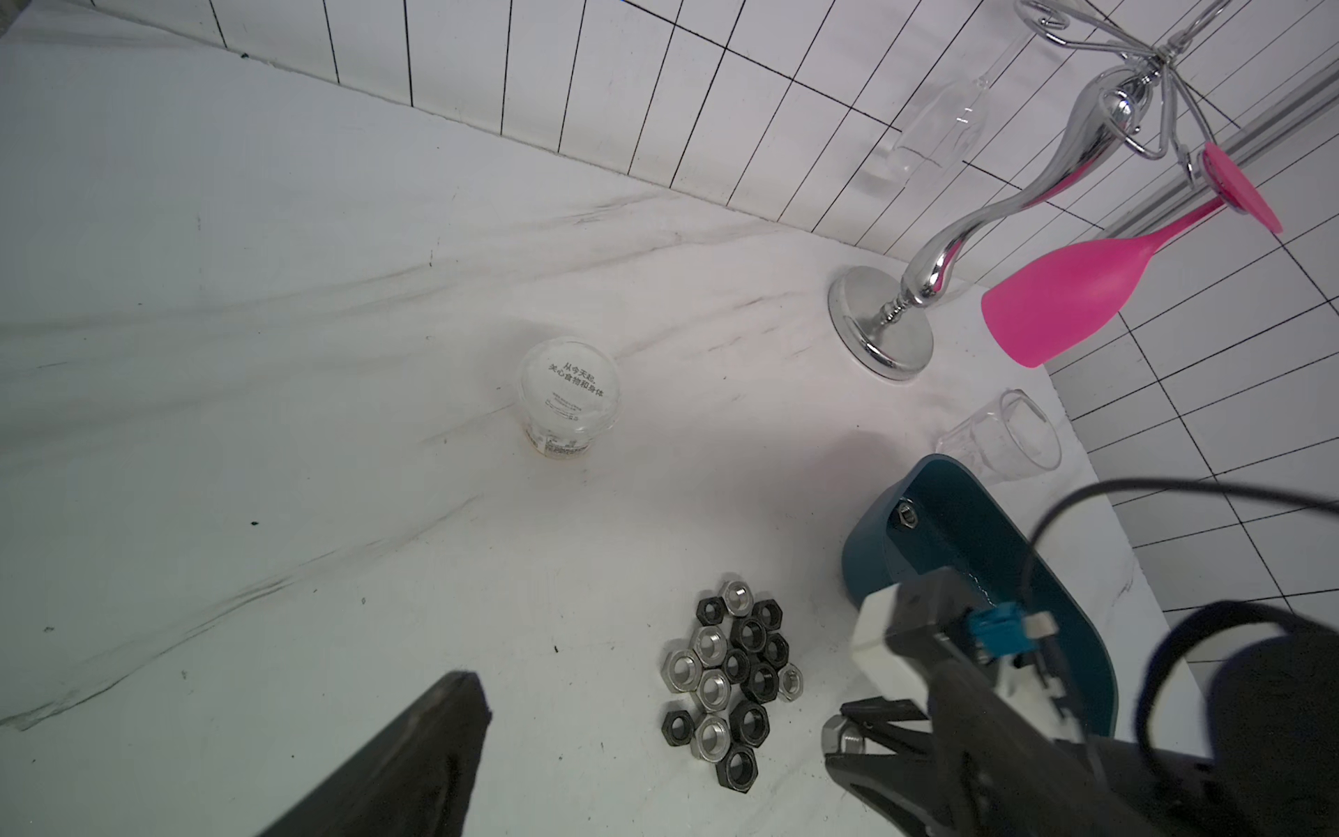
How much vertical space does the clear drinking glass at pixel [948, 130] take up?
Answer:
approximately 203 mm
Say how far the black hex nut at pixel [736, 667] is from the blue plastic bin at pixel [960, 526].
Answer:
approximately 261 mm
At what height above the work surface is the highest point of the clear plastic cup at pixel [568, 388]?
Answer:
approximately 60 mm
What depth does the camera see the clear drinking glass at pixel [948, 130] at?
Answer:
approximately 501 mm
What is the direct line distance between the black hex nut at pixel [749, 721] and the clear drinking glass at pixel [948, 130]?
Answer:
approximately 565 mm
